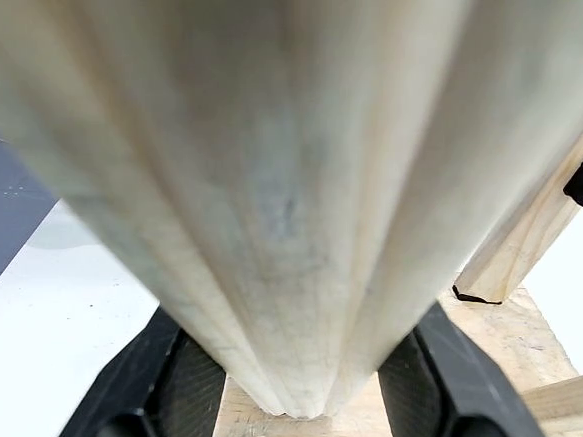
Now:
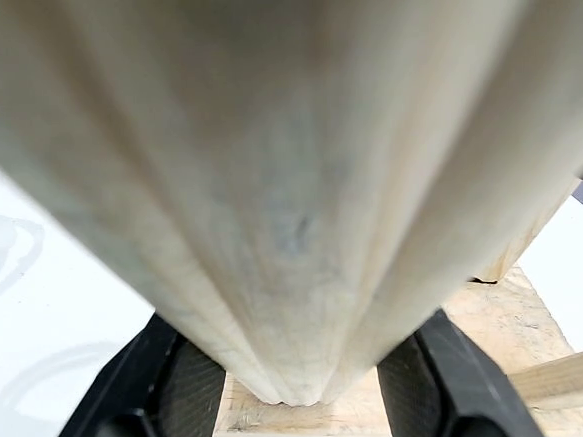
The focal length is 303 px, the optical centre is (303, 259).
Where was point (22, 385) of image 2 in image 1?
hidden
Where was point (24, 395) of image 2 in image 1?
hidden
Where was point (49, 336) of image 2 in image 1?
hidden
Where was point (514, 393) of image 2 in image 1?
on the gripper
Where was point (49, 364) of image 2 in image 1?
hidden
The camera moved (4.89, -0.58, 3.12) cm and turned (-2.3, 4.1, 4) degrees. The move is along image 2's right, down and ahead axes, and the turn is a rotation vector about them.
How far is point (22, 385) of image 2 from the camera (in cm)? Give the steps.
Match in image 1: hidden, so can't triangulate
Estimated depth ≈ 15.7 cm
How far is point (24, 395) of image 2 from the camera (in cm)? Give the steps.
Match in image 1: hidden, so can't triangulate
Estimated depth ≈ 15.4 cm
